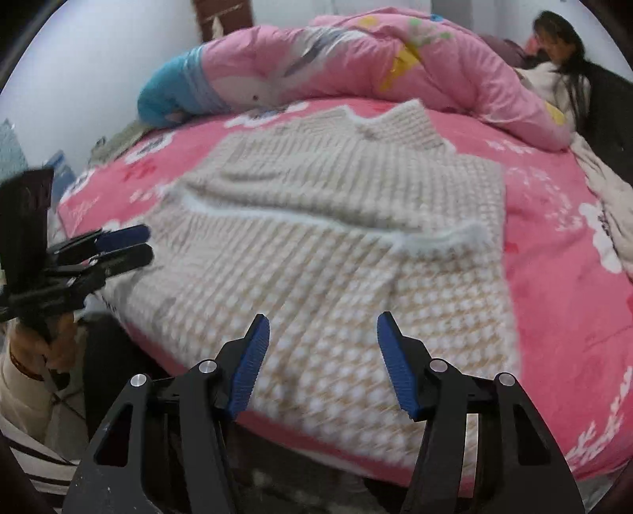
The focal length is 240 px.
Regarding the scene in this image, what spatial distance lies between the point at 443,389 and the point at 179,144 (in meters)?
0.647

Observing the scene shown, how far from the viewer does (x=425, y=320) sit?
136mm

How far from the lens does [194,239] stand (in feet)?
0.693

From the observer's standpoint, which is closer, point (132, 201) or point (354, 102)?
point (132, 201)

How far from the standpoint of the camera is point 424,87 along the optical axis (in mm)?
439

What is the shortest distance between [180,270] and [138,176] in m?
0.366

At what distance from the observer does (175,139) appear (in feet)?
1.703

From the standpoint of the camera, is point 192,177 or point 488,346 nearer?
point 488,346

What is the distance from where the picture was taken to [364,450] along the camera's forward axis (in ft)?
0.331

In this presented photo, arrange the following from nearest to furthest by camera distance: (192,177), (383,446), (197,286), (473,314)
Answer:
(383,446) → (473,314) → (197,286) → (192,177)

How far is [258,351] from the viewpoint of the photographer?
0.316 feet

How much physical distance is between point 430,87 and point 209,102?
2.087ft

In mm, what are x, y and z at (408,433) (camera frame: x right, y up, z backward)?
(48, -93, -99)

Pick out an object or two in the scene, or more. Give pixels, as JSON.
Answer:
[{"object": "white fluffy cloth", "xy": [609, 206]}]

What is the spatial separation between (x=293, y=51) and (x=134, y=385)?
0.728m

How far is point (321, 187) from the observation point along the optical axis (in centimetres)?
20.1

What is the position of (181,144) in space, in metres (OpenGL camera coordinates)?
(-0.325, 0.273, -0.465)

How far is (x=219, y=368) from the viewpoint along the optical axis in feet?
0.233
